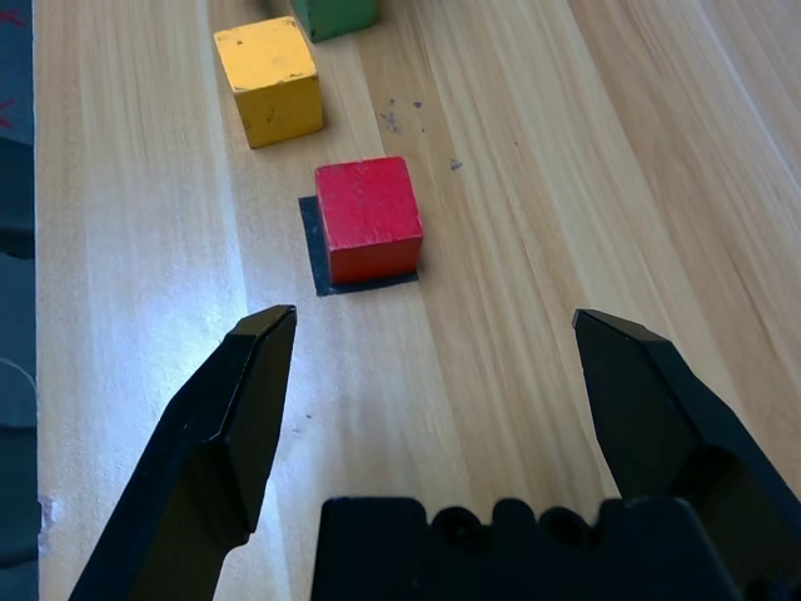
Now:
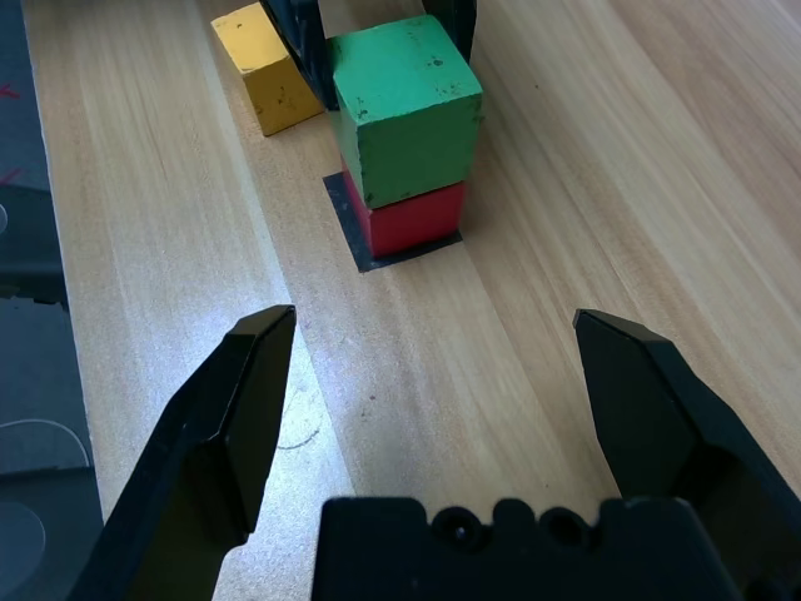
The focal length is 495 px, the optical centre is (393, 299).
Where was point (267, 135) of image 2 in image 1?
[252, 147]
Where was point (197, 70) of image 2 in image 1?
[196, 70]
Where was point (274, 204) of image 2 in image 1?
[248, 217]
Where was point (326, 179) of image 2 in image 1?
[301, 200]
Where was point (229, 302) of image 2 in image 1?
[190, 305]
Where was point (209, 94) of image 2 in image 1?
[204, 97]
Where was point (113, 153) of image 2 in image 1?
[101, 140]
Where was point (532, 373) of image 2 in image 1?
[458, 416]
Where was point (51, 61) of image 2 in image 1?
[54, 36]
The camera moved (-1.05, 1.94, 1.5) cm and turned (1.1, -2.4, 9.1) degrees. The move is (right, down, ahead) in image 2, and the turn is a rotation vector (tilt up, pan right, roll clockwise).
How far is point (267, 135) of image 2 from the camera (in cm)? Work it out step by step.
Match in image 1: (252, 147)
Lens distortion: small
Without the rotation = (252, 147) rotated by (-1.1, 2.4, -9.1) degrees = (254, 181)
Shift in y = 181 - 135 = 46 px
Pixels from centre = 181 - 299 = -118 px
Depth = (focal length * move down - pixels from centre * move ahead) / shift = (495 * 1.94 - (-118) * 1.5) / 46 = (960.3 - (-177)) / 46 = 1137.3 / 46 = 24.7 cm
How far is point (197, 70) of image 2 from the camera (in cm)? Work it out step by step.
Match in image 1: (196, 70)
Lens distortion: small
Without the rotation = (196, 70) rotated by (-1.1, 2.4, -9.1) degrees = (189, 117)
Shift in y = 117 - 70 = 47 px
Pixels from centre = 117 - 299 = -182 px
Depth = (focal length * move down - pixels from centre * move ahead) / shift = (495 * 1.94 - (-182) * 1.5) / 47 = (960.3 - (-273)) / 47 = 1233.3 / 47 = 26.2 cm
